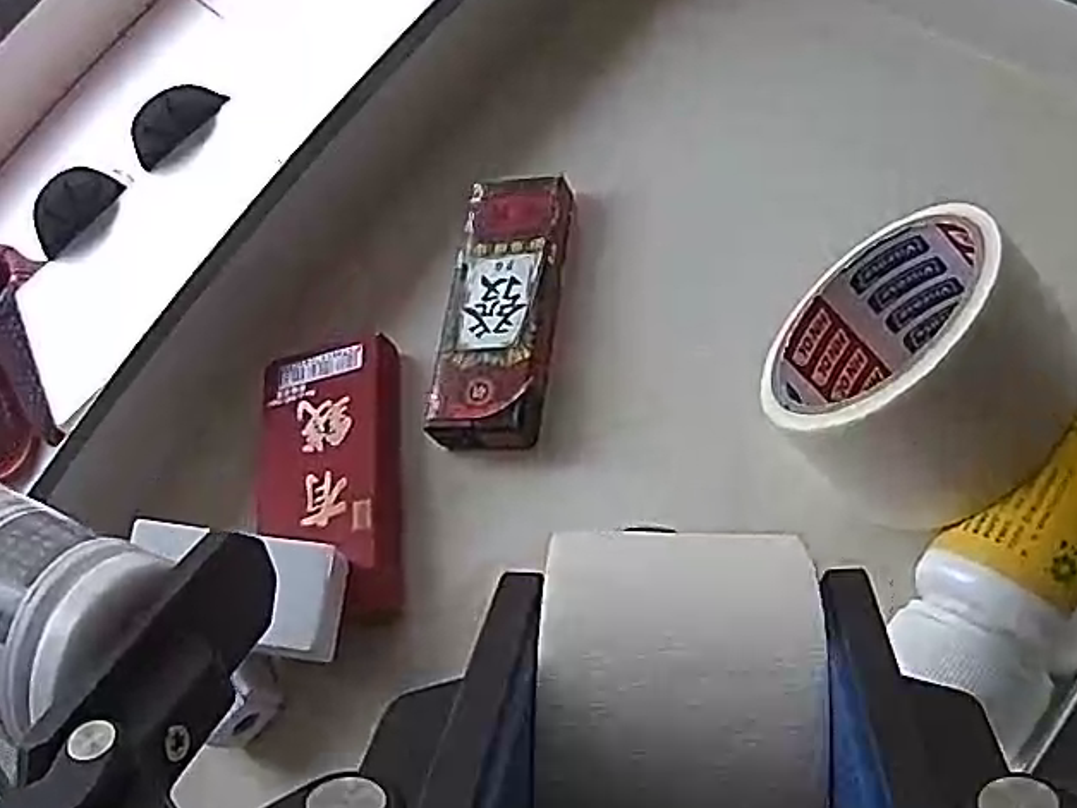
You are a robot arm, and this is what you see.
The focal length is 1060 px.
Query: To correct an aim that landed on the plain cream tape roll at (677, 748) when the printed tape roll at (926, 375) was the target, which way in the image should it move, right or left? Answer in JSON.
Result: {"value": "right"}
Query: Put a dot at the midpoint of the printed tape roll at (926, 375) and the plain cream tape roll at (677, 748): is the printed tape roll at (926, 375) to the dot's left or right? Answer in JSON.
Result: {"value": "right"}
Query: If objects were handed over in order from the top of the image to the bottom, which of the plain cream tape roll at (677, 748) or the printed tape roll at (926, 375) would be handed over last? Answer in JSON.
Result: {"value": "the plain cream tape roll"}
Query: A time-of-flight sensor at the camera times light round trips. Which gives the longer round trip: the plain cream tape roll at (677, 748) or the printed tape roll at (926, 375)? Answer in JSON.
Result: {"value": "the printed tape roll"}
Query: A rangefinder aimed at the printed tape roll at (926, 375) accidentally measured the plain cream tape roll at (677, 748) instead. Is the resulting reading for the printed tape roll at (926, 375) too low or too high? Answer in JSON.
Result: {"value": "too low"}
